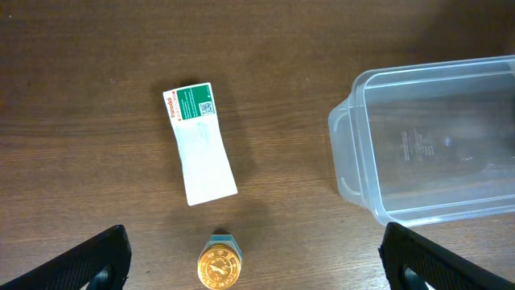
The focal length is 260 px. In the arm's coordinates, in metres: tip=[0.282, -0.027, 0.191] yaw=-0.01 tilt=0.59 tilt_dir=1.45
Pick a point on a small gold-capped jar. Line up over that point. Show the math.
Small gold-capped jar: pixel (220, 261)
Going straight down, the gripper lands at: (243, 198)
Gap right in the image ≈ -0.020 m
Gap up in the image ≈ -0.052 m
Image right, in the arm's axes = (cos(yaw), sin(yaw)) = (cos(-0.01), sin(-0.01)) = (1.000, -0.010)
Image up, in the arm's axes = (-sin(yaw), cos(yaw)) = (0.010, 1.000)
Move = gap right × image right + gap up × image up = -0.020 × (1.000, -0.010) + (-0.052) × (0.010, 1.000) = (-0.021, -0.052) m
Target = tip + move = (0.282, -0.027) + (-0.021, -0.052) = (0.261, -0.079) m
Length of the move = √((-0.021)² + (-0.052)²) = 0.056 m
Lined up before the move (within 0.02 m)? 0.056 ≥ 0.02, so no
